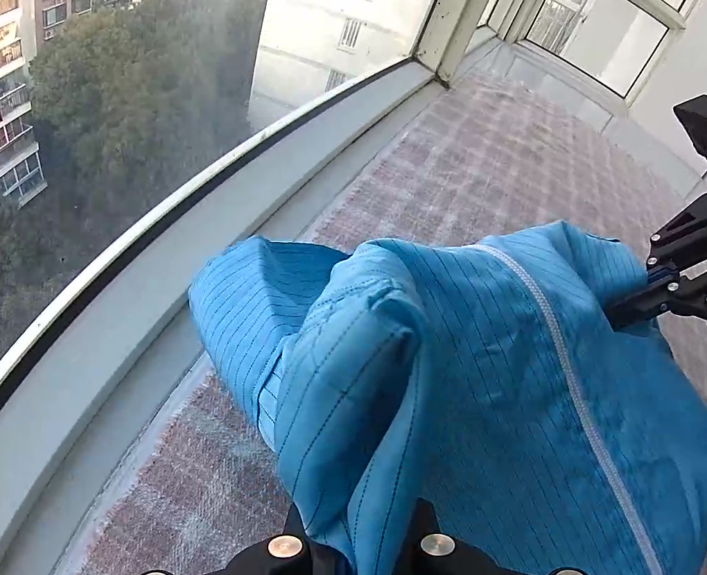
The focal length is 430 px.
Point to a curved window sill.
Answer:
(106, 379)

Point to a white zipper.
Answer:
[570, 379]

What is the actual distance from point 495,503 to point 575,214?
43.2cm

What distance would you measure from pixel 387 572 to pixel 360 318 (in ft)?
0.156

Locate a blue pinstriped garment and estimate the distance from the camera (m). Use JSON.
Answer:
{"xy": [479, 405], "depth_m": 0.160}

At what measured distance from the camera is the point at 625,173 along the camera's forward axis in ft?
2.176

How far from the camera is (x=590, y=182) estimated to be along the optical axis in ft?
1.837

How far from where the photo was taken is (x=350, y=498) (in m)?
0.073

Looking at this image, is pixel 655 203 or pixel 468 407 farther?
pixel 655 203

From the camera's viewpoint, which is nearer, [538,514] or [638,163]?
[538,514]

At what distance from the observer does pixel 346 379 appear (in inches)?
2.92

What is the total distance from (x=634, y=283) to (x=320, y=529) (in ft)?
0.840

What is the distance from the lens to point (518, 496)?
0.146m

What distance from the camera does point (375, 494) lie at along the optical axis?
0.227 feet

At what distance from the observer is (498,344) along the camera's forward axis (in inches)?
6.69

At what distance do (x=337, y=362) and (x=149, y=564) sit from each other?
158 millimetres

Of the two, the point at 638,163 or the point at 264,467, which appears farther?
the point at 638,163

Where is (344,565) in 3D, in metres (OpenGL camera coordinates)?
(-0.002, -0.052, -0.068)

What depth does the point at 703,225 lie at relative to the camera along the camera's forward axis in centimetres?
22.2

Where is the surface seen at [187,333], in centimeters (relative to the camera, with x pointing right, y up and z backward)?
(-9.4, -2.4, -22.7)
